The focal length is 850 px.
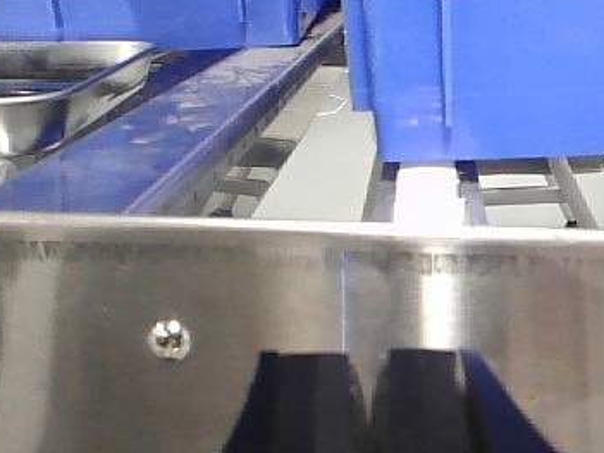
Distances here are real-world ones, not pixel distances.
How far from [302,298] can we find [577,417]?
0.225 feet

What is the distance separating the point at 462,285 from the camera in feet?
0.642

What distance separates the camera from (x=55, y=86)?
0.442 meters

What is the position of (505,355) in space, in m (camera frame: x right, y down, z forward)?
(0.047, 0.030, 0.195)

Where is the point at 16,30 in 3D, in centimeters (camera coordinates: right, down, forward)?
(-15.7, -10.9, 47.8)

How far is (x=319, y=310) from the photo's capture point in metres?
0.199

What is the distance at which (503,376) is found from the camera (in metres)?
0.195

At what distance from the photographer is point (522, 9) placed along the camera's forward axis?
0.291 metres

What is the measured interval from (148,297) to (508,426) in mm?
121

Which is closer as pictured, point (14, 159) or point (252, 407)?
point (252, 407)

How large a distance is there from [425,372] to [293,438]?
0.022 meters

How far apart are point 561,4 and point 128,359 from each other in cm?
18.9

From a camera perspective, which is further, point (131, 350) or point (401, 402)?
point (131, 350)

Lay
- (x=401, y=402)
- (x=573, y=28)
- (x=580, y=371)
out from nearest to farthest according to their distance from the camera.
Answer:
1. (x=401, y=402)
2. (x=580, y=371)
3. (x=573, y=28)

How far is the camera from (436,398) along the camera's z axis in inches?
4.08

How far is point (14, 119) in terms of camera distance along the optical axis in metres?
0.405

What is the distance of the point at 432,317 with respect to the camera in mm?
197
